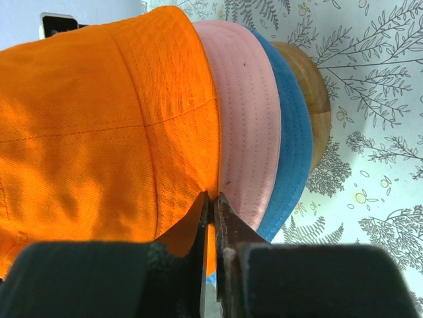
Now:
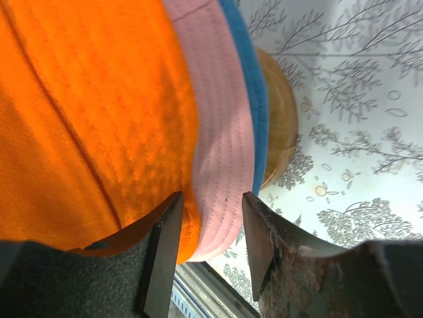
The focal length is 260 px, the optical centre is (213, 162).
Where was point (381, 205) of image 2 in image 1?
[422, 212]
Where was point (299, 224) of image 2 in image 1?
[340, 232]
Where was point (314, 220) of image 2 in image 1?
[356, 228]
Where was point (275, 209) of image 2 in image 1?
[318, 217]
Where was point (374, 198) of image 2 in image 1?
[415, 205]
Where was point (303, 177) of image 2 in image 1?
[342, 184]
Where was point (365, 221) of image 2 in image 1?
[408, 230]
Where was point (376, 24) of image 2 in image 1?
[402, 32]
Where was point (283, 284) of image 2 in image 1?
on the gripper
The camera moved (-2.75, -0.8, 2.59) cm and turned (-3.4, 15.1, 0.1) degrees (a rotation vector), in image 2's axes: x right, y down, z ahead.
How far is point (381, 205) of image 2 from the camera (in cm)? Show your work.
In image 1: (422, 212)
Lens distortion: small
With the camera's turn undone = (422, 212) rotated by (3.4, -15.1, -0.1) degrees = (326, 190)
Shift in x = 326 - 381 = -55 px
Pixels from centre = 326 - 213 = 113 px
Depth = (focal length * move right - pixels from centre * move ahead) / shift = (260 * (-2.75) - 113 * 2.59) / (-55) = (-715 - 292.67) / (-55) = -1007.67 / (-55) = 18.3 cm
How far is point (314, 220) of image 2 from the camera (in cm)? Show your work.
In image 1: (356, 228)
Lens distortion: small
With the camera's turn undone = (356, 228) rotated by (3.4, -15.1, -0.1) degrees = (275, 206)
Shift in x = 275 - 314 = -39 px
Pixels from centre = 275 - 213 = 62 px
Depth = (focal length * move right - pixels from centre * move ahead) / shift = (260 * (-2.75) - 62 * 2.59) / (-39) = (-715 - 160.58) / (-39) = -875.58 / (-39) = 22.5 cm
